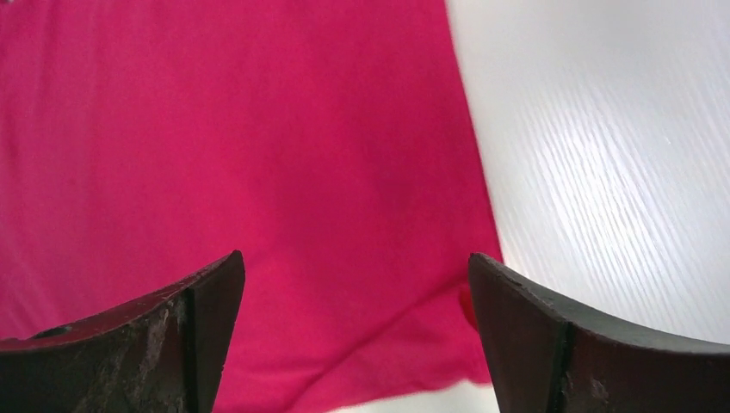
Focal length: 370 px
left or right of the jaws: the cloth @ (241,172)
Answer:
Left.
